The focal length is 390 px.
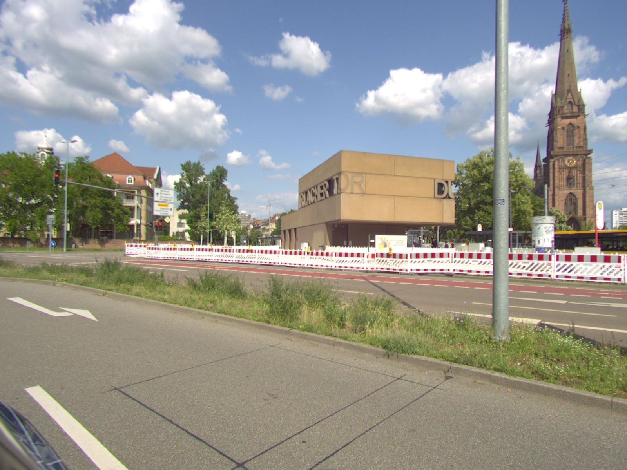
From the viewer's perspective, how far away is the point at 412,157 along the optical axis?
28.0 m

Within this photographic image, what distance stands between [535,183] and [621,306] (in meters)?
77.2

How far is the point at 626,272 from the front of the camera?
17388mm

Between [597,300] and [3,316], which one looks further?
[597,300]

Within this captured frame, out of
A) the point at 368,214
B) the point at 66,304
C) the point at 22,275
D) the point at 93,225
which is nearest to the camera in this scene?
the point at 66,304

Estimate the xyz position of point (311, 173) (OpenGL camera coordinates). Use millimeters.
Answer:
(-73, 5210, -33946)

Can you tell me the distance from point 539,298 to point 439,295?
8.59ft

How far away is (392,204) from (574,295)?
17.3 meters

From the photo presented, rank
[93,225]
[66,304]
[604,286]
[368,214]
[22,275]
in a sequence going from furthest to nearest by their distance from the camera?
[93,225]
[368,214]
[22,275]
[604,286]
[66,304]

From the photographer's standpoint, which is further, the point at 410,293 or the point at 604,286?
the point at 604,286

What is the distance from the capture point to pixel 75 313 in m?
8.22

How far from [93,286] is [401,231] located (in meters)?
24.4

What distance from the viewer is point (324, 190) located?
30.3 meters

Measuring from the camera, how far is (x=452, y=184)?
29195 mm

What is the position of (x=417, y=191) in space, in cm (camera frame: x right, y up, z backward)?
(758, 305, -2802)

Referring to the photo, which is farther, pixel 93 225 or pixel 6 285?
pixel 93 225

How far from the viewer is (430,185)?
2836 cm

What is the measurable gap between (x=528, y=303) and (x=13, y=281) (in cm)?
1678

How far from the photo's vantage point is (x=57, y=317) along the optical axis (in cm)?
792

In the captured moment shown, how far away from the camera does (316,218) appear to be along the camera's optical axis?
32.5 metres

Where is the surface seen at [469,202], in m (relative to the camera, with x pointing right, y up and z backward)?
(31.59, 6.37, -77.51)

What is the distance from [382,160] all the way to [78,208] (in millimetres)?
73911

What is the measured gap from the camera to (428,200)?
28184mm
